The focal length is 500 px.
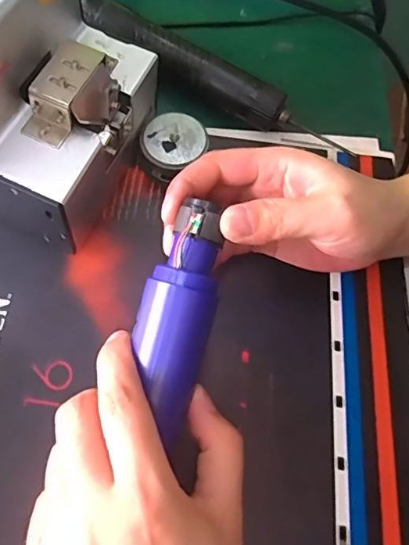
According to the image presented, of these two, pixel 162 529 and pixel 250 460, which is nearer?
pixel 162 529

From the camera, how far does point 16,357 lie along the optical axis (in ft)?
1.035

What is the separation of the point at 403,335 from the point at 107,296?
19.4 cm

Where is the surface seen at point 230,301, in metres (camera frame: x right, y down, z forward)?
(0.016, 0.015, 0.333)

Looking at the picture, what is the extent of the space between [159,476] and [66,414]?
52 mm

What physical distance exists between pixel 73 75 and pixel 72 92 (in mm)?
12

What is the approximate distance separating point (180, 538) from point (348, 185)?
18.7cm

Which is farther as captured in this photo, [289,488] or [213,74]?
[213,74]

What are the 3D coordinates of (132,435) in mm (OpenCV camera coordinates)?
(-32, 68, 234)

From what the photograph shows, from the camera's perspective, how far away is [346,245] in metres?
0.277

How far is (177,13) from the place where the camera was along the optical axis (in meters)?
0.441

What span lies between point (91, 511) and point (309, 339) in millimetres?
167

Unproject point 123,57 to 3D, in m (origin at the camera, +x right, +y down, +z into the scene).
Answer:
(-0.052, -0.139, 0.298)

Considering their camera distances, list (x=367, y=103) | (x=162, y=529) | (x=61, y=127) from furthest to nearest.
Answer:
(x=367, y=103), (x=61, y=127), (x=162, y=529)

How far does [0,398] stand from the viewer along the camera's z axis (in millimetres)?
307

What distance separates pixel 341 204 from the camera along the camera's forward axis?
0.267 meters

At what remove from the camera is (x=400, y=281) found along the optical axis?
0.346 meters

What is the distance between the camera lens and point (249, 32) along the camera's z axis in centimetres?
41.3

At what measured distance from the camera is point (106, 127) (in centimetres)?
28.7

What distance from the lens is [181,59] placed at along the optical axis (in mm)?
364

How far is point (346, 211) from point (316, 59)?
213mm

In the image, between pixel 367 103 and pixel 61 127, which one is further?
pixel 367 103

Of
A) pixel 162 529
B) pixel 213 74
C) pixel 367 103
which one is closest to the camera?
pixel 162 529
